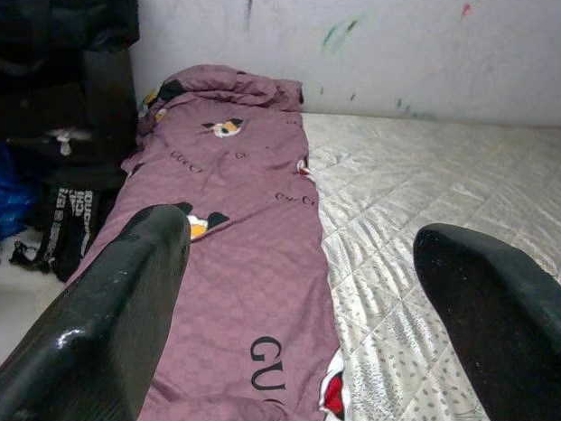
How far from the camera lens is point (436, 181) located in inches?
38.27

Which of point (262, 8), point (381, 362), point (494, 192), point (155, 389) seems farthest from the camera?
point (262, 8)

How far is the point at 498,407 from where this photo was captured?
70mm

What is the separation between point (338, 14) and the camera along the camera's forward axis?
1.203 metres

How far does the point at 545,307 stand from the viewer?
5.9 cm

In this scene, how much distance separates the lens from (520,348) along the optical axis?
0.062 m

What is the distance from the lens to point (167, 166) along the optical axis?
865mm

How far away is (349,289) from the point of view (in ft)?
2.002

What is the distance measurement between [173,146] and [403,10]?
0.888m

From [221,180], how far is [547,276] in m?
0.797

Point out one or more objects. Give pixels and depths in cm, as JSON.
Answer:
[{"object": "mauve blanket", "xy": [234, 256], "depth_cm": 63.1}]

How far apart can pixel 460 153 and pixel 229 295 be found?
0.932 meters

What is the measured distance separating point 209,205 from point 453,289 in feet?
2.302

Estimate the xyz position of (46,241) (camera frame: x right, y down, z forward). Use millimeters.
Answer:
(-654, 87, 1024)

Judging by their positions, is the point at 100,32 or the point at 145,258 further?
the point at 100,32

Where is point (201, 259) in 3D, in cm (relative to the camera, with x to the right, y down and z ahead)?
(-13.3, 8.3, 62.2)

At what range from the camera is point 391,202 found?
857mm

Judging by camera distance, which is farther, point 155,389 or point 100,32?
point 100,32
